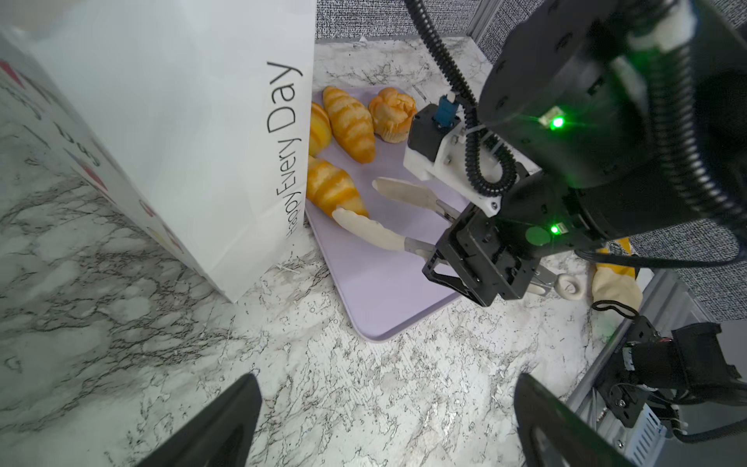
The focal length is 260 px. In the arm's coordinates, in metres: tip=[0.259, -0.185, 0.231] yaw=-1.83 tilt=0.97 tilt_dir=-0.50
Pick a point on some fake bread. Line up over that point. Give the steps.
Fake bread: pixel (349, 121)
Going straight down, the gripper lands at: (316, 382)
Error right in the image ≈ 0.010 m
Error up in the image ≈ 0.325 m
Image right, in the arm's axes = (cos(yaw), sin(yaw)) = (cos(-1.83), sin(-1.83)) = (-0.256, -0.967)
Image up, in the arm's axes = (-sin(yaw), cos(yaw)) = (0.967, -0.256)
Move = error right × image right + error up × image up = 0.010 × (-0.256, -0.967) + 0.325 × (0.967, -0.256) = (0.312, -0.093) m
Goal = tip + move = (0.259, -0.185) + (0.312, -0.093) = (0.571, -0.278) m
Length of the move = √(0.312² + (-0.093)²) = 0.326 m
Already lined up (within 0.02 m)? 0.326 ≥ 0.02, so no
